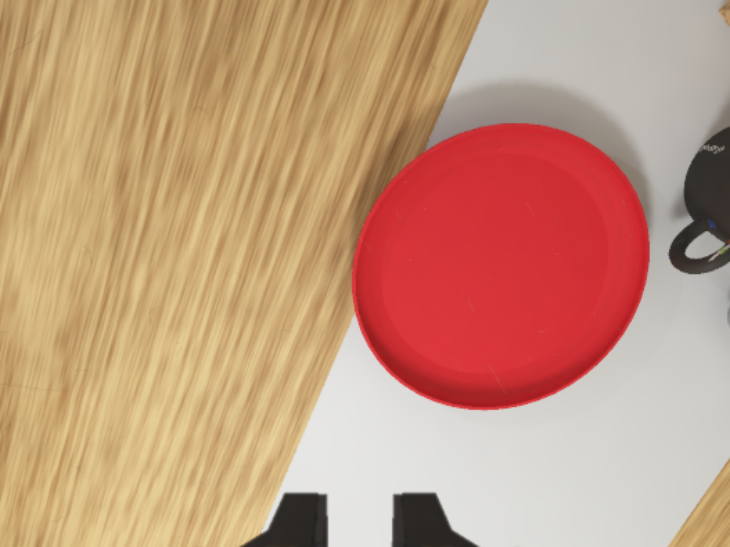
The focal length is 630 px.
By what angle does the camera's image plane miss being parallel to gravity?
70 degrees

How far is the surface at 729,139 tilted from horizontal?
85 degrees

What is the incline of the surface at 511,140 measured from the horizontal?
28 degrees

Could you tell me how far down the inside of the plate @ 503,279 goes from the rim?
0.7 inches

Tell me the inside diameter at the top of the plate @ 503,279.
7.7 inches

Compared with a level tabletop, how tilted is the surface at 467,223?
0 degrees

